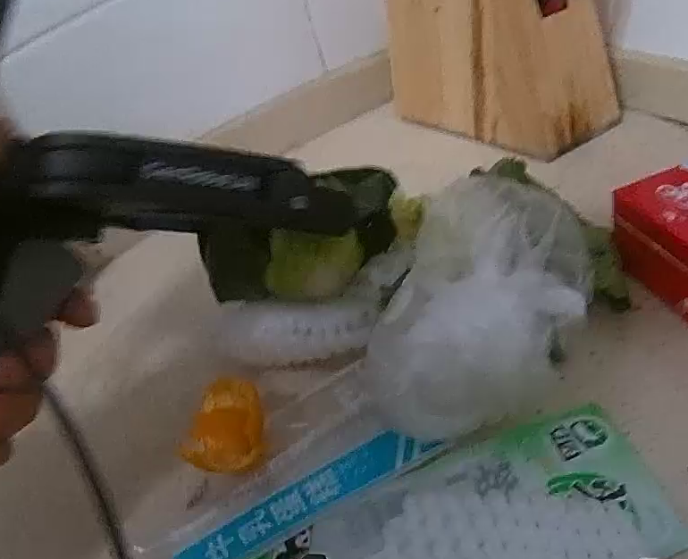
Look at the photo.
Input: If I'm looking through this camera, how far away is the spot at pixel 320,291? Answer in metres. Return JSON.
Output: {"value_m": 0.287}
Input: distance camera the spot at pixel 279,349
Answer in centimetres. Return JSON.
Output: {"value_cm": 28.3}
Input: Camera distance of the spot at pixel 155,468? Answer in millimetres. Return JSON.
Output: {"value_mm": 279}
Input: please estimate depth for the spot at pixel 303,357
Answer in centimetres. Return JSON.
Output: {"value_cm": 27.9}
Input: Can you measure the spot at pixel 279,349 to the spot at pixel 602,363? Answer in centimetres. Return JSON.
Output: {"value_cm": 13.3}
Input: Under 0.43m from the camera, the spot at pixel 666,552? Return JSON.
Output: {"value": true}
